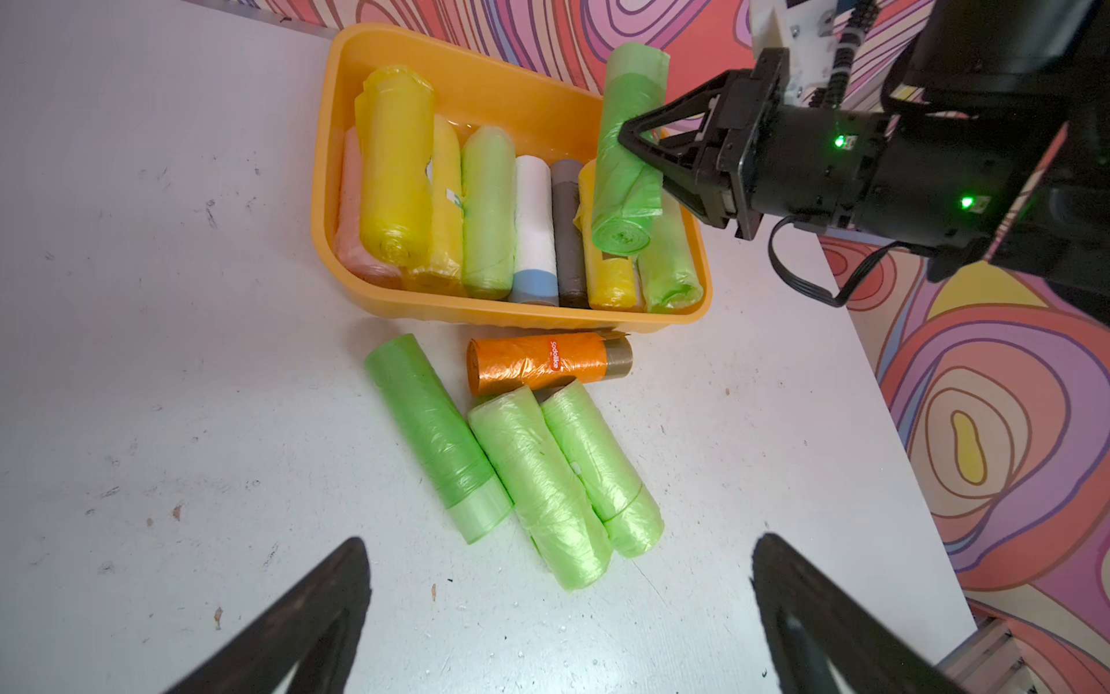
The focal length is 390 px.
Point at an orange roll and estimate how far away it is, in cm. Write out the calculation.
Pixel: (540, 364)
Edges: (547, 335), (550, 386)
Apparent span = √((550 - 547)² + (386 - 335)²) = 51 px
Real span ≈ 4.1 cm
Depth = focal length · real span / apparent span = 390 · 4.1 / 51 = 31.4 cm
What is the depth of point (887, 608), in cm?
44.0
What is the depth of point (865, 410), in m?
0.55
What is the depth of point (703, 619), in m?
0.35
